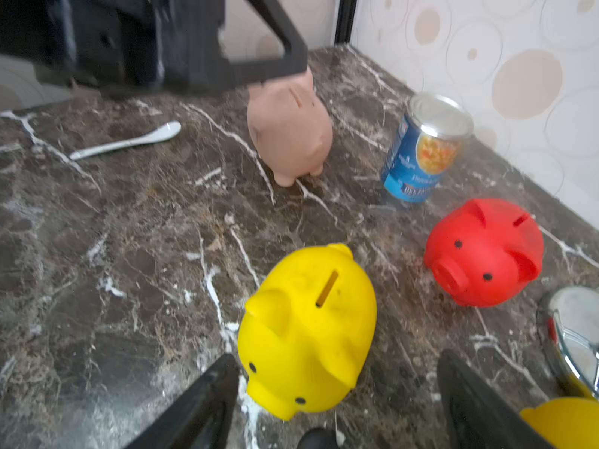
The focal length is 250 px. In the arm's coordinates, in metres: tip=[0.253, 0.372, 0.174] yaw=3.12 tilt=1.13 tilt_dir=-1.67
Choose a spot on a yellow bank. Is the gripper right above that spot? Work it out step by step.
Yellow bank: pixel (309, 326)
Spot straight below the gripper: (315, 392)
Gap right in the image ≈ -0.008 m
Gap up in the image ≈ 0.032 m
Image right, in the arm's axes = (cos(yaw), sin(yaw)) = (cos(3.12), sin(3.12)) = (-1.000, 0.022)
Image up, in the arm's axes = (-sin(yaw), cos(yaw)) = (-0.022, -1.000)
Move = gap right × image right + gap up × image up = -0.008 × (-1.000, 0.022) + 0.032 × (-0.022, -1.000) = (0.007, -0.032) m
Target = tip + move = (0.253, 0.372) + (0.007, -0.032) = (0.260, 0.340) m
Length of the move = √(0.007² + (-0.032)²) = 0.033 m
Lined up (within 0.02 m)? 0.033 ≥ 0.02, so no
